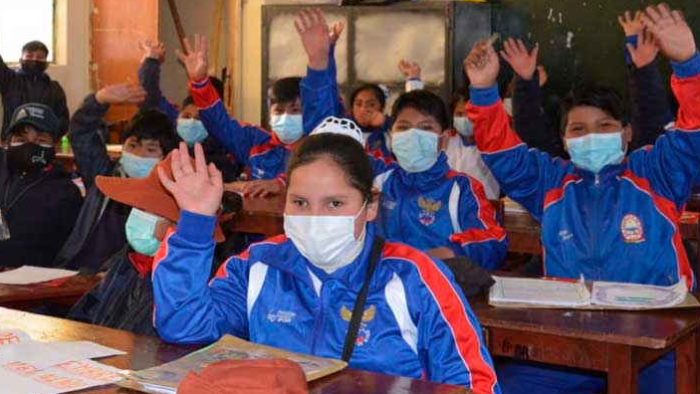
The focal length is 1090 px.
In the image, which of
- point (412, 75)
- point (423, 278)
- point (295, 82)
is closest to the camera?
point (423, 278)

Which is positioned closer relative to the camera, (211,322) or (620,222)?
(211,322)

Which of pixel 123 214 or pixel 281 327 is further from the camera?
pixel 123 214

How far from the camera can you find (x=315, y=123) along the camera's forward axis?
16.8 ft

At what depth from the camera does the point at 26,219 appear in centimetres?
485

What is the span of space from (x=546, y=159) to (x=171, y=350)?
2111 millimetres

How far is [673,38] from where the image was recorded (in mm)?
3606

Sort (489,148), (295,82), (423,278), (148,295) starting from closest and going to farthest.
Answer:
(423,278), (148,295), (489,148), (295,82)

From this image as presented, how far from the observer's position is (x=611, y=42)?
8.10m

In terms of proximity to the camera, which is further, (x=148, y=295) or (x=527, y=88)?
(x=527, y=88)

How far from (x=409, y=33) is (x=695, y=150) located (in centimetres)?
527

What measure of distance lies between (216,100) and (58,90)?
4090 millimetres

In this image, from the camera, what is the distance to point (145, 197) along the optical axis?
2878mm

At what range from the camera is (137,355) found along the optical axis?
228cm

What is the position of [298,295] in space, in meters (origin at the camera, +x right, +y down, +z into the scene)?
(-0.11, 0.22, 2.42)

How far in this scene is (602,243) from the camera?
12.3ft

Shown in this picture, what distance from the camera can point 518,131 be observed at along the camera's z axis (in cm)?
515

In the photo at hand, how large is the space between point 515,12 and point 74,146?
14.5 feet

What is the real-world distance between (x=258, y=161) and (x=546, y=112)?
289 centimetres

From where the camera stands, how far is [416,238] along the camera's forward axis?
4347 mm

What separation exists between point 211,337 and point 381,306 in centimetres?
38

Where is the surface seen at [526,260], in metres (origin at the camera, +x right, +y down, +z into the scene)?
(0.87, 0.31, 5.36)

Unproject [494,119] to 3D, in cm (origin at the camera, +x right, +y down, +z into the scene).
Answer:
(53, -28, 399)
